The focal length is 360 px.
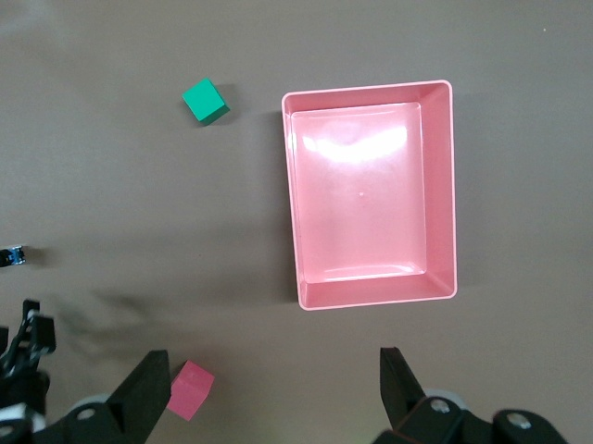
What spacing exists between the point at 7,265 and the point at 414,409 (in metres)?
0.729

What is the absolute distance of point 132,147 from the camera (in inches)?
23.83

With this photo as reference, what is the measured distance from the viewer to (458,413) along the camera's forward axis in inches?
3.95

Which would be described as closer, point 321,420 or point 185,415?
point 185,415

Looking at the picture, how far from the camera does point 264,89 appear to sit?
59.1 cm

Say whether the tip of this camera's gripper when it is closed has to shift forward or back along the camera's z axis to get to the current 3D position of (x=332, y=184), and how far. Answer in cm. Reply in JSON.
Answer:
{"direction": "forward", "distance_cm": 44.9}

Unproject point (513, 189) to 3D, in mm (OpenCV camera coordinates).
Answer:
(371, -59, 613)

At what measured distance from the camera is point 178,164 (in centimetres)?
60.9

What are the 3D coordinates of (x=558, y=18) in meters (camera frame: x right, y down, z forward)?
(0.418, -0.331, 0.573)

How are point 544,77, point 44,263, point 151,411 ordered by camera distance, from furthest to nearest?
point 44,263 → point 544,77 → point 151,411

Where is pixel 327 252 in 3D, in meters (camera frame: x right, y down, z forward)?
(0.050, 0.052, 0.631)

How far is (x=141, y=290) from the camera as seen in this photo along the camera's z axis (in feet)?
2.105

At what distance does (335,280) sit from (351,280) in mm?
28

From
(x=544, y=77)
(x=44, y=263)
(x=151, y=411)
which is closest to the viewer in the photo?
(x=151, y=411)

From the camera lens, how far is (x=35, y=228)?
0.625m

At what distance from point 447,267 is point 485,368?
0.827ft

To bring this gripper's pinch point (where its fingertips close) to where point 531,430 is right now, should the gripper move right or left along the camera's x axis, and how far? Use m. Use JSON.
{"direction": "right", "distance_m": 0.070}

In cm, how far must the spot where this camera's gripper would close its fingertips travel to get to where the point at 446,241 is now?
46.6

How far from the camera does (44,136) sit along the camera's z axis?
0.602m

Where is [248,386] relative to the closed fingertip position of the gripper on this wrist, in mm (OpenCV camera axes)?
(-83, 245, 504)

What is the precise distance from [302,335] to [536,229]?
45.3cm

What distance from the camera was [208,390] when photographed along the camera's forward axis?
0.623m

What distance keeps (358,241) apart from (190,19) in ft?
1.510

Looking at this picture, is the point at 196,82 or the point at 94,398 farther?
the point at 94,398

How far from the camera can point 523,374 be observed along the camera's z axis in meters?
0.663

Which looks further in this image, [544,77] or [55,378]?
[55,378]

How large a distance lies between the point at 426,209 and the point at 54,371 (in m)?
0.742
